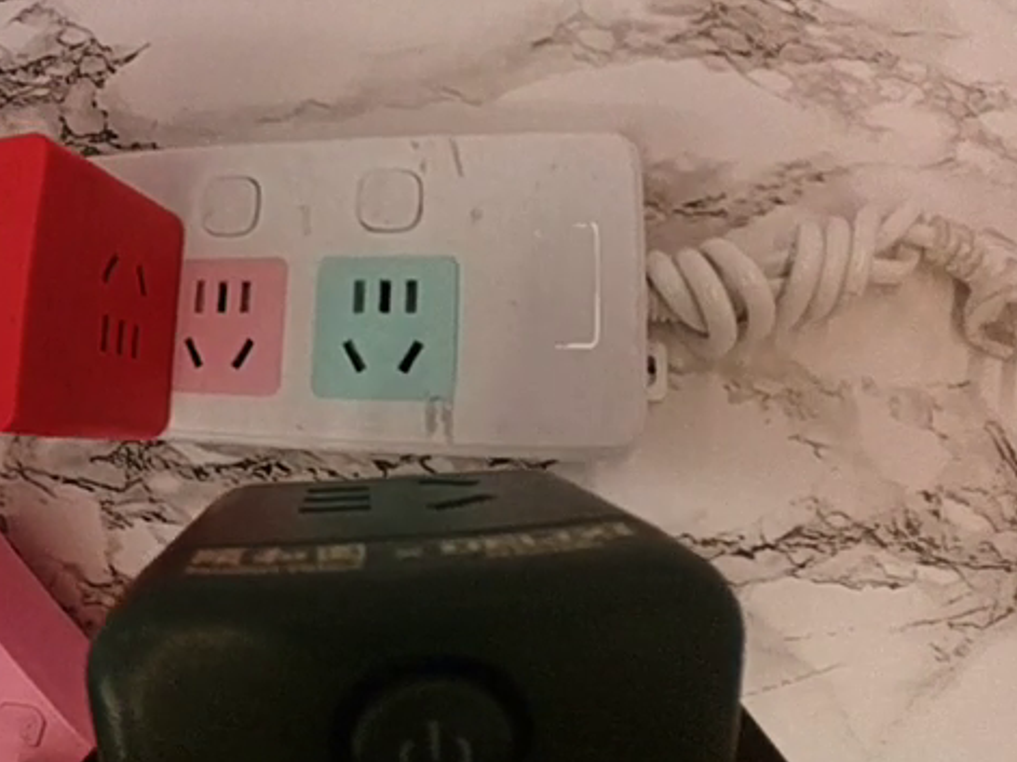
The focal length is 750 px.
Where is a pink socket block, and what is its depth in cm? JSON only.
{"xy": [232, 301], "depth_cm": 18.2}
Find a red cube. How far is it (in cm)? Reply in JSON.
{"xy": [11, 309], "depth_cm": 12.7}
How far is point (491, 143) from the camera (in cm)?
17.6
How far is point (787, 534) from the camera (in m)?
0.18
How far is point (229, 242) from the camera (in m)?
0.18
